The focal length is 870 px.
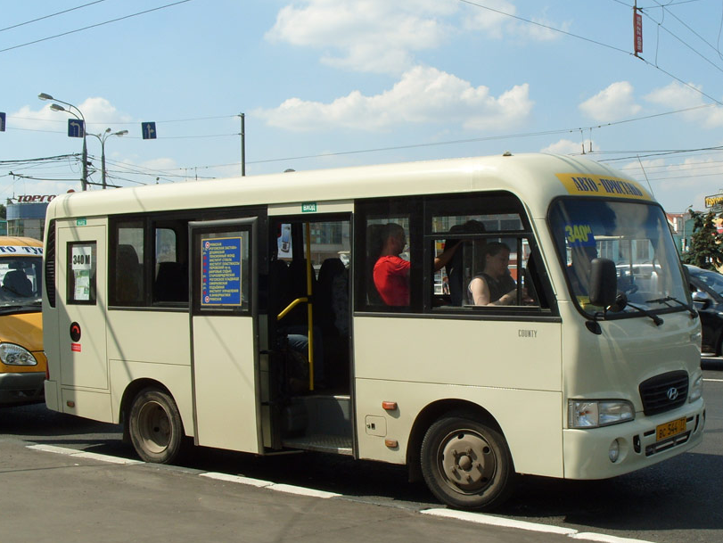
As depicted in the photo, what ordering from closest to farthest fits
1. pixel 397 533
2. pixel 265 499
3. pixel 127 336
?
pixel 397 533, pixel 265 499, pixel 127 336

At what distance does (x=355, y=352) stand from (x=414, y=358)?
601mm

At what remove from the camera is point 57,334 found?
9.76m

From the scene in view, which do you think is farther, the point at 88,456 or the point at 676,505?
the point at 88,456

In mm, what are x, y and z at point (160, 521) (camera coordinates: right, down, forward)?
(-1499, 1859, 6474)

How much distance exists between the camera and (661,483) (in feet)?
24.8

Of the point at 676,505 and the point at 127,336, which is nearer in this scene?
the point at 676,505

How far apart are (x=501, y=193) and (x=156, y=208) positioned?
3.81 metres

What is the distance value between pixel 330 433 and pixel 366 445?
0.62 m

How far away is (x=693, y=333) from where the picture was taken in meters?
7.02

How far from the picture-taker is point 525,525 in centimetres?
621

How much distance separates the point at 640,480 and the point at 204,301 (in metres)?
4.30

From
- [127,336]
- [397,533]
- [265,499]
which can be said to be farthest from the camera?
[127,336]

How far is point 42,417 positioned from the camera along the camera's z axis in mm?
12578

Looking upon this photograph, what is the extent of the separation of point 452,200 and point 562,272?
3.46 ft

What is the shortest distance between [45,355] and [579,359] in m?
6.52

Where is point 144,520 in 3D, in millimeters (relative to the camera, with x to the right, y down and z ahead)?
(-1618, 1859, 6500)

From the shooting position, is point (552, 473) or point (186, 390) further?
point (186, 390)

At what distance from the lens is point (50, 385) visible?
984 centimetres

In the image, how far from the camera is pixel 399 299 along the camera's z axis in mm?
6943

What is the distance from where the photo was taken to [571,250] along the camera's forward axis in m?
6.27

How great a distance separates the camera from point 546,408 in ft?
20.2

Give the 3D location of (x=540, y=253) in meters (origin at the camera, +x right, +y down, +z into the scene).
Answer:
(1.29, -0.13, 6.23)
